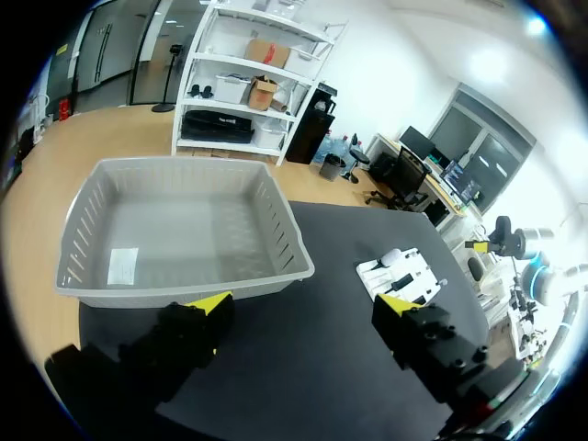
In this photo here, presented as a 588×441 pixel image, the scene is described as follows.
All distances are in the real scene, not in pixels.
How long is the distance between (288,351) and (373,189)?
2.84 metres

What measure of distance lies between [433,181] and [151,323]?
2.81 m

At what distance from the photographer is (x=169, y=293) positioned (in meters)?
0.15

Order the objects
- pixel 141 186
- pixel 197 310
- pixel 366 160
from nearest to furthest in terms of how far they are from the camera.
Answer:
1. pixel 197 310
2. pixel 141 186
3. pixel 366 160

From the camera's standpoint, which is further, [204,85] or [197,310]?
[204,85]

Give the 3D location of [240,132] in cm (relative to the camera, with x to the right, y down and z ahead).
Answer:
(-62.5, -92.0, 171.0)

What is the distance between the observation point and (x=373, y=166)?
3.08m

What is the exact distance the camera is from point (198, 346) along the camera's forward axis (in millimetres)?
60

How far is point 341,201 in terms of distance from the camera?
2.08 m

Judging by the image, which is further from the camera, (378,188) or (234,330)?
(378,188)

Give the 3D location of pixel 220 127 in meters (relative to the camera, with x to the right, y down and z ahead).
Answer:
(-0.797, -0.939, 1.572)

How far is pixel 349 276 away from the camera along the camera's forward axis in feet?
1.17

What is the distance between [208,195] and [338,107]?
7.786ft

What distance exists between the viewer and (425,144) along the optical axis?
2320 millimetres

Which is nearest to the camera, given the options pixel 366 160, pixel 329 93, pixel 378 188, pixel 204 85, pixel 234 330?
pixel 234 330

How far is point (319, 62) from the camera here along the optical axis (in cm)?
130.3

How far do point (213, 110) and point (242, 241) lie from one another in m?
2.10

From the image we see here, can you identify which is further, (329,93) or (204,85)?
(329,93)

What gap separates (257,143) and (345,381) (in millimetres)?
2024

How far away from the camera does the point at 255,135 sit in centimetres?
181.3

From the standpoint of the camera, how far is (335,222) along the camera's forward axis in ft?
1.50

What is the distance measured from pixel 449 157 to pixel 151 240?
11.987 feet

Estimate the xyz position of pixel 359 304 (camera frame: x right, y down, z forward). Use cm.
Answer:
(10.2, 14.4, 31.7)
